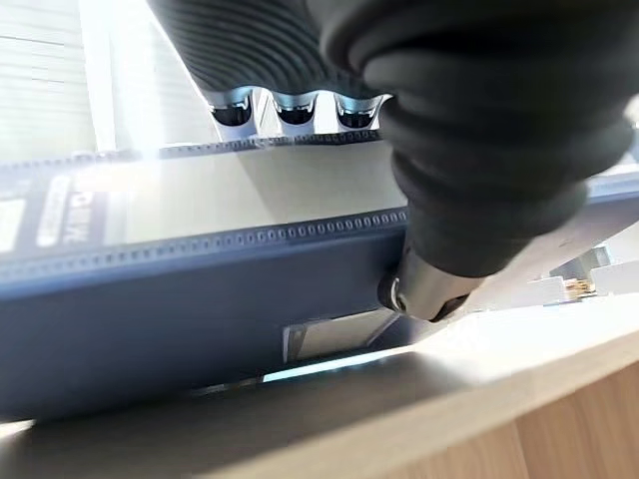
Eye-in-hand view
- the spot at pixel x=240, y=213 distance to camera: 0.08 m
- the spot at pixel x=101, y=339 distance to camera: 0.09 m
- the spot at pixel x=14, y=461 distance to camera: 0.11 m
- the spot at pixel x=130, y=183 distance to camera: 0.08 m
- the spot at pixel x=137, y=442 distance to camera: 0.12 m
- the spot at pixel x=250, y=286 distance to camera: 0.09 m
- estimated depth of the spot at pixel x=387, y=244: 0.09 m
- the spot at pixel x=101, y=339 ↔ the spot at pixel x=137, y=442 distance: 0.06 m
